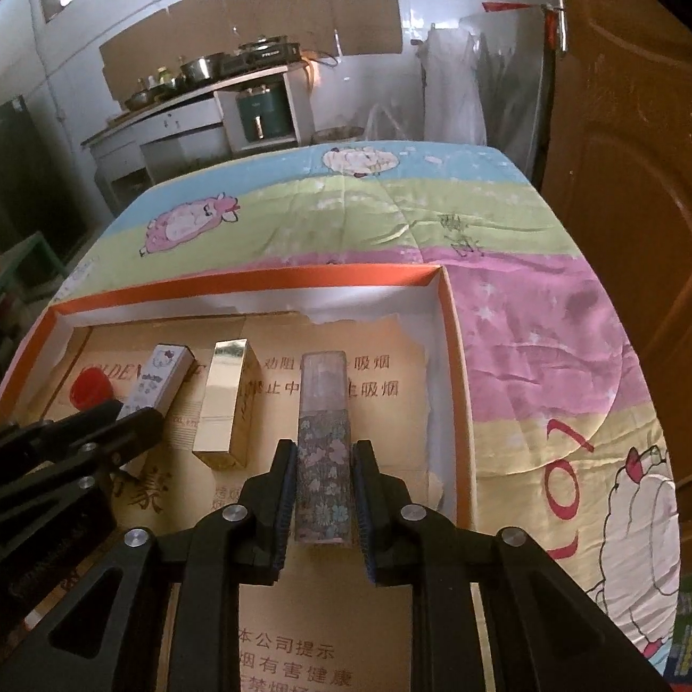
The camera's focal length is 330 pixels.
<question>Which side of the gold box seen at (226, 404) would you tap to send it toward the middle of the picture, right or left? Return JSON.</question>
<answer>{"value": "left"}</answer>
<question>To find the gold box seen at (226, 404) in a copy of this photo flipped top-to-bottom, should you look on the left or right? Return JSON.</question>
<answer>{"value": "left"}</answer>
